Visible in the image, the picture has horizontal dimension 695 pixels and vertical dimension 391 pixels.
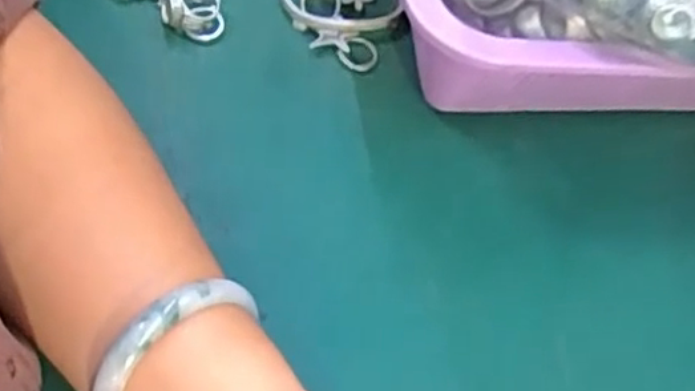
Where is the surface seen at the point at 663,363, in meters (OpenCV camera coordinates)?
(0.136, 0.075, 0.381)

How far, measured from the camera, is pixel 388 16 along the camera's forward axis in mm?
432

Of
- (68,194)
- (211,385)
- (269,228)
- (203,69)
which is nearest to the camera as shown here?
(211,385)

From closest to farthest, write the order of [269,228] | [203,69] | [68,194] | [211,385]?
[211,385], [68,194], [269,228], [203,69]

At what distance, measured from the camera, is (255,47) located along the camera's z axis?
0.415m

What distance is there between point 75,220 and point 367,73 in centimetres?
19.7

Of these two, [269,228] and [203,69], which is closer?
[269,228]

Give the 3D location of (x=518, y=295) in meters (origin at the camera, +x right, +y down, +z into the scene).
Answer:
(0.075, 0.046, 0.381)

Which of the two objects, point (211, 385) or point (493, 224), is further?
point (493, 224)

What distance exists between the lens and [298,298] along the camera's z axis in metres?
0.353

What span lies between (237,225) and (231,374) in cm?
12.2

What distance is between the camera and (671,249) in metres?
0.408

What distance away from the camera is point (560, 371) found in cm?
36.7

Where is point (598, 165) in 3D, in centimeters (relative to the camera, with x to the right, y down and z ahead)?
(11.6, -1.2, 41.8)

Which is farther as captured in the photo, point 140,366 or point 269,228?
point 269,228

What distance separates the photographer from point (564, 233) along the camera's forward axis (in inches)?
15.73

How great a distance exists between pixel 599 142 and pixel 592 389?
122mm

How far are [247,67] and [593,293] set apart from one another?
192 millimetres

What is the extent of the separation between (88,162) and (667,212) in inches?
10.86

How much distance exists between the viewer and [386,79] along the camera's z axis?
0.425 metres

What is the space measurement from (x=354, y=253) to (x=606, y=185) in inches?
5.10

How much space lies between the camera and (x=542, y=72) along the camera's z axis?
341 millimetres

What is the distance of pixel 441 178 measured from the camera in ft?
1.294
